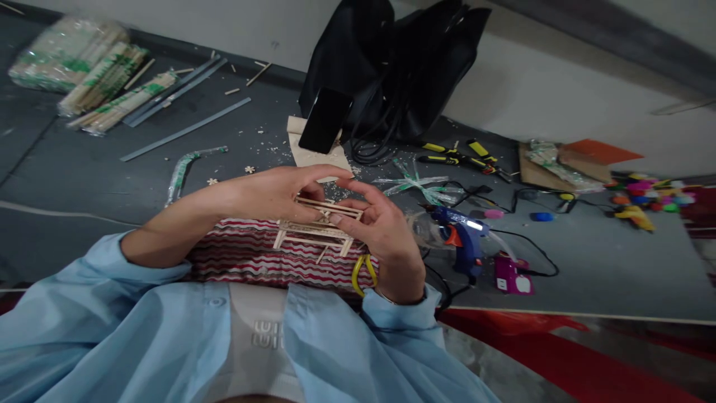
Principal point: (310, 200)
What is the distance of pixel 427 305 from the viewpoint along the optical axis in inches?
9.56

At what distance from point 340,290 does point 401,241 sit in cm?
20.5

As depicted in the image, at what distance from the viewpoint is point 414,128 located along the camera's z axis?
1.269 ft

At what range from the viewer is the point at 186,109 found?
1.188 feet

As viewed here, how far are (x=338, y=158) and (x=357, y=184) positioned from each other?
198 mm

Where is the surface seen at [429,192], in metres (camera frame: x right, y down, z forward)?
(0.277, -0.024, 0.410)

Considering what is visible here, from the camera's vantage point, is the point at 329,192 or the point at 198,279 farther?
the point at 329,192

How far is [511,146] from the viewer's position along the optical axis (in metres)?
0.55

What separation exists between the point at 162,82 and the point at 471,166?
77.0 centimetres

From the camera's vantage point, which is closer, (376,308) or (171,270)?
(171,270)

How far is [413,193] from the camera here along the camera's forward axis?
423 mm

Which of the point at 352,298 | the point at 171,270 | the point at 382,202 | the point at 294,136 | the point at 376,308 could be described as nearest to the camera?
the point at 382,202

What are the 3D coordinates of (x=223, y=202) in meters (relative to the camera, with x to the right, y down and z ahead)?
(-0.071, 0.002, 0.147)

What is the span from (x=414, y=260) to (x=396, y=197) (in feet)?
0.81

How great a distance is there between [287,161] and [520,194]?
2.205 feet

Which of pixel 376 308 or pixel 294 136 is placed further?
pixel 294 136

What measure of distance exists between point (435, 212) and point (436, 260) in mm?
214

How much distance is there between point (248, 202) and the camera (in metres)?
0.15

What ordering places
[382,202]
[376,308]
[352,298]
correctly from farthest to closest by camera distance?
1. [352,298]
2. [376,308]
3. [382,202]

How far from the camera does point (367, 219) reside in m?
0.23

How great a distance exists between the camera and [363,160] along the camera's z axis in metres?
0.41

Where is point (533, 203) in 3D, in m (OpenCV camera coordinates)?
(0.649, 0.013, 0.514)

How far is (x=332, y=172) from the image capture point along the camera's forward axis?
0.19 m
